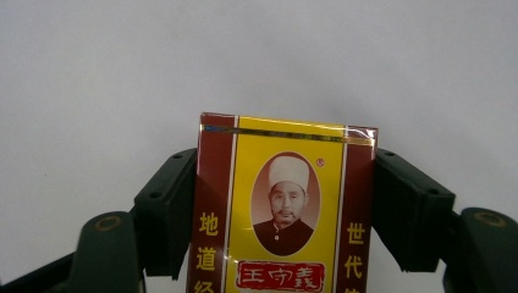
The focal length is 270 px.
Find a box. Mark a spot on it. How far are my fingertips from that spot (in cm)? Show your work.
Where the fingertips would meet: pixel (279, 161), depth ≈ 11.2 cm
Box: pixel (282, 197), depth ≈ 8.2 cm
Forward = object depth - fingertip depth = 8.2 - 11.2 = -3.0 cm
Right of the fingertips ≈ -0.1 cm
Down from the fingertips ≈ 0.9 cm
Straight-line distance = sqrt(forward^2 + right^2 + down^2) = sqrt((-3.0)^2 + (-0.1)^2 + 0.9^2) = 3.1 cm
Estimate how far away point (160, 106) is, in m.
0.129
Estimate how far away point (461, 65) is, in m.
0.135
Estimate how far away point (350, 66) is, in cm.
13.4
